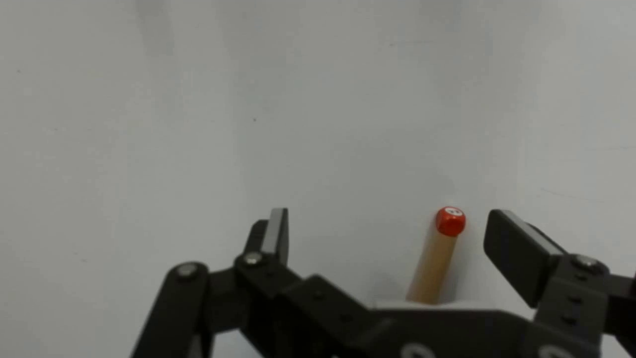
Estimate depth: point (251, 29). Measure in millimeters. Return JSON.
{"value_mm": 175}

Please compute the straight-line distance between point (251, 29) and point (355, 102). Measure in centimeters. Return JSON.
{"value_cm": 6.1}

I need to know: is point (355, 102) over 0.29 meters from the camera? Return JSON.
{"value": false}

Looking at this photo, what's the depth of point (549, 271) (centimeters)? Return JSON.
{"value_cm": 12.1}

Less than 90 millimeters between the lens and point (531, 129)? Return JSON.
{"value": false}

